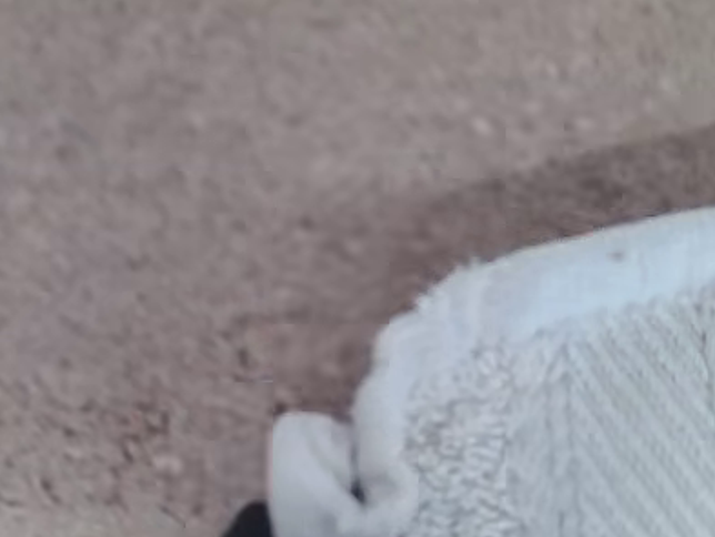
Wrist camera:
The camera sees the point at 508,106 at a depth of 0.097 m.
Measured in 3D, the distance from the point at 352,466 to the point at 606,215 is 0.038 m.
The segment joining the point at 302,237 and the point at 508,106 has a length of 0.024 m.
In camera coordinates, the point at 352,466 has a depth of 0.107 m.
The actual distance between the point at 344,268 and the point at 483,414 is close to 0.026 m.
